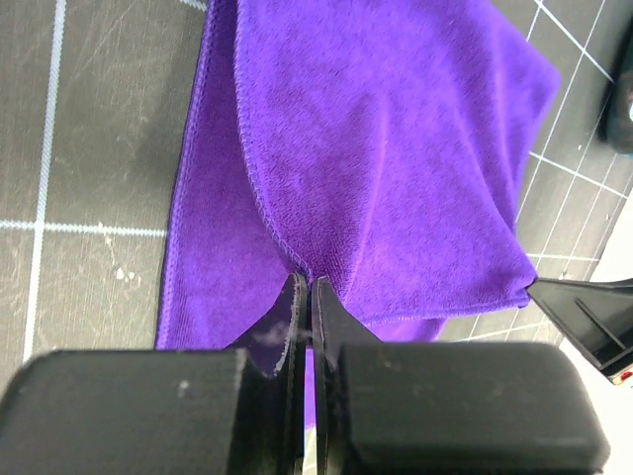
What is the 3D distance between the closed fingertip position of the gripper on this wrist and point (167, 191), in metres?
0.093

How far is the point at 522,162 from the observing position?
0.337 meters

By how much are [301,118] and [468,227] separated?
0.151 m

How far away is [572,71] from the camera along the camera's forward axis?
1.252 ft

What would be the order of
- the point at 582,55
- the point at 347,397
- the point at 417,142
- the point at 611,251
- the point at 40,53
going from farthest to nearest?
the point at 611,251 → the point at 582,55 → the point at 417,142 → the point at 40,53 → the point at 347,397

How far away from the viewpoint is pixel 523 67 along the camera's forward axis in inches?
12.05

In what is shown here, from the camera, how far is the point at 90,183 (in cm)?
17.1

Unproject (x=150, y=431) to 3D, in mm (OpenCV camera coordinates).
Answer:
(-13, 15, 30)

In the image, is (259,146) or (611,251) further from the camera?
(611,251)

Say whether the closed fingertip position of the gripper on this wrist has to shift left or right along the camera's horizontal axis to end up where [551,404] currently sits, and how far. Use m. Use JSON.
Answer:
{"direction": "right", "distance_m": 0.022}

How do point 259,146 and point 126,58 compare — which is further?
point 259,146

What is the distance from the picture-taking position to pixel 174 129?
0.604 feet

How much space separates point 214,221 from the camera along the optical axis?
21.1 centimetres

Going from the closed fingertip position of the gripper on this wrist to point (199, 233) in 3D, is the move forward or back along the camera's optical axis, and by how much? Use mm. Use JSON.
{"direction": "forward", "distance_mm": 59}

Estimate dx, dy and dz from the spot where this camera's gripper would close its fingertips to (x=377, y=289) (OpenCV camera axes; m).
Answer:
(0.041, 0.013, 0.096)

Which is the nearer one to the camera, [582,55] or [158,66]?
[158,66]

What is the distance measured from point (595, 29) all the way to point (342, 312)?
44.6 centimetres

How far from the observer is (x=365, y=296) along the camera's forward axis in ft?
0.787

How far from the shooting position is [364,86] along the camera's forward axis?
22.6 cm

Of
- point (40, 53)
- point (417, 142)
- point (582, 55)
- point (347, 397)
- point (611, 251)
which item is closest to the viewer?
point (347, 397)

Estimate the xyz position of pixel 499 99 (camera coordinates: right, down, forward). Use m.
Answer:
(0.138, -0.106, 0.291)

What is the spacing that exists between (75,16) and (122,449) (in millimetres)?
176

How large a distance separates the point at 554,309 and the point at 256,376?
0.338 meters

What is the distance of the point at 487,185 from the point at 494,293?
0.085 metres

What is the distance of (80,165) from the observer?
0.166 meters

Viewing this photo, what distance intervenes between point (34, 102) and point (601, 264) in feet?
2.636

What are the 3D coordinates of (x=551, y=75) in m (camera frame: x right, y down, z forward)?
(0.198, -0.138, 0.324)
